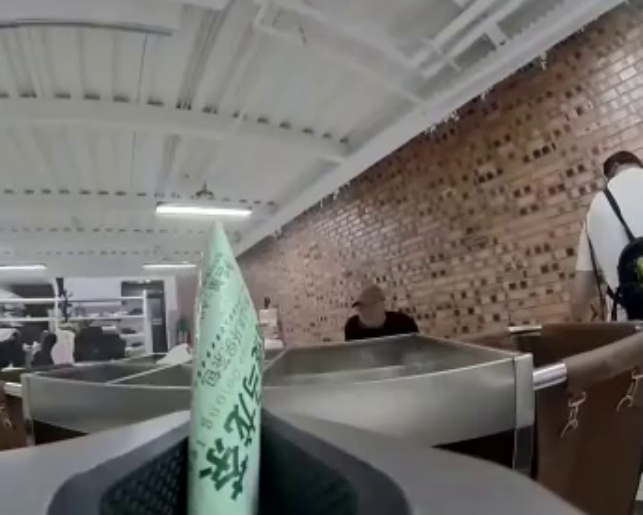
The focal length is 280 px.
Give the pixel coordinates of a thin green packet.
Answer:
(226,398)

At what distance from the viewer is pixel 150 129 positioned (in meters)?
1.884

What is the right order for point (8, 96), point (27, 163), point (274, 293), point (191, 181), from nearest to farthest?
point (8, 96)
point (27, 163)
point (191, 181)
point (274, 293)

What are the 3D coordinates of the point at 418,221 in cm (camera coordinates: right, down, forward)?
(82.1, -30.2, 242.6)

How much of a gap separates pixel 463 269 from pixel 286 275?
250.7 cm

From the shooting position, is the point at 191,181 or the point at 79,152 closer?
the point at 79,152

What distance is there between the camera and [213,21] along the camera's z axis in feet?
4.468

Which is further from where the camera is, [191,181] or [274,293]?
[274,293]

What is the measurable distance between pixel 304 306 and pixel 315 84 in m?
2.598

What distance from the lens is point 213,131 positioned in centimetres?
216.7

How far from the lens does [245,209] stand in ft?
11.045

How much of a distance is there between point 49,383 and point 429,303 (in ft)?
7.945

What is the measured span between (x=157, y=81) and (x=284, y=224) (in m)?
2.660

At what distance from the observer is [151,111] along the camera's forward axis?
6.040 ft

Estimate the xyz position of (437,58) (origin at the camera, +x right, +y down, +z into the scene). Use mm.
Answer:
(878, -1362, 1779)

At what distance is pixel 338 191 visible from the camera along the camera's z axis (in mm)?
3205

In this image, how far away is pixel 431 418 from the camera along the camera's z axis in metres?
0.277

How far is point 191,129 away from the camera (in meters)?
2.052
